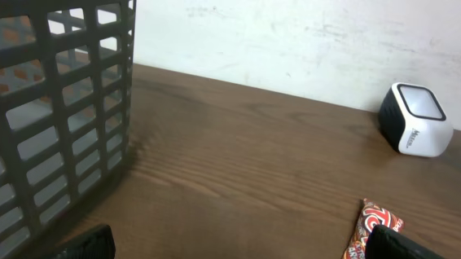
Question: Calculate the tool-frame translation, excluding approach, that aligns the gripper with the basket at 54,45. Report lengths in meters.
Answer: The in-plane displacement from the gripper axis to the basket at 54,45 amounts to 0.105 meters left and 0.059 meters up.

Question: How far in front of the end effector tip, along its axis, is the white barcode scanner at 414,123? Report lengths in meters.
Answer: 0.335 meters along the approach axis.

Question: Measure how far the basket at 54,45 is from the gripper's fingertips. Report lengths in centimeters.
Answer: The basket at 54,45 is 15.1 centimeters away.

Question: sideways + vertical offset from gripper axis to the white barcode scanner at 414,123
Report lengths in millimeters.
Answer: Move the gripper 289 millimeters right and 82 millimeters down.

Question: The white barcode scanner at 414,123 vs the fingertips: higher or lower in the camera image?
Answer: In the camera image, the white barcode scanner at 414,123 appears higher than the fingertips.

